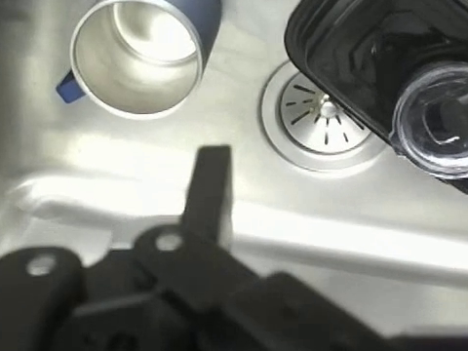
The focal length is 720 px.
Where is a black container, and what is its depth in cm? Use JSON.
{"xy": [404, 10], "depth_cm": 50.0}
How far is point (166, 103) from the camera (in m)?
0.536
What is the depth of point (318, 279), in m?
0.611
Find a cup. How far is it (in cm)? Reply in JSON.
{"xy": [148, 26], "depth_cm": 56.6}
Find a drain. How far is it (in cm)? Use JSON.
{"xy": [313, 132], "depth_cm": 59.8}
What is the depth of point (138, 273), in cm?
11.1
